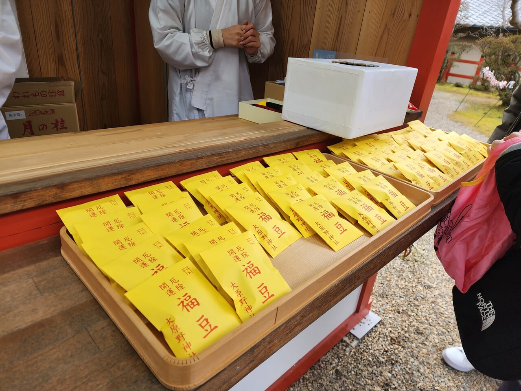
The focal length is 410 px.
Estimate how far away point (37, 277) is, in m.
0.71
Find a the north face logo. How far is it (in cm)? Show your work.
Position in the image: (485, 312)
Opposite edges: (480, 293), (489, 326)
Apparent size = sqrt((489 - 480)**2 + (326 - 293)**2) = 34 px
Physical size ~ 8.7 cm
Distance from the camera = focal length * physical size / apparent size = 410 * 8.7 / 34 = 104.9 cm
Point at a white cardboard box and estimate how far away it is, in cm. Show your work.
Position in the image: (346, 95)
Opposite edges: (284, 94), (410, 96)
Apparent size = sqrt((410 - 284)**2 + (96 - 94)**2) = 126 px
Physical size ~ 35.7 cm
Distance from the camera = focal length * physical size / apparent size = 410 * 35.7 / 126 = 116.2 cm
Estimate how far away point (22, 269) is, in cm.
72.3
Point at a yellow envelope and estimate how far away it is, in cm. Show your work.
Position in the image: (184, 309)
Opposite edges: (143, 282), (223, 335)
Apparent size = sqrt((223 - 143)**2 + (335 - 282)**2) = 96 px
Physical size ~ 14.5 cm
Distance from the camera = focal length * physical size / apparent size = 410 * 14.5 / 96 = 61.9 cm
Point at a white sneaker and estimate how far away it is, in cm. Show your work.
Position in the image: (457, 359)
Opposite edges: (445, 349), (471, 370)
Apparent size = sqrt((471 - 445)**2 + (370 - 349)**2) = 33 px
Physical size ~ 12.2 cm
Distance from the camera = focal length * physical size / apparent size = 410 * 12.2 / 33 = 151.6 cm
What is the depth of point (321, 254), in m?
0.80
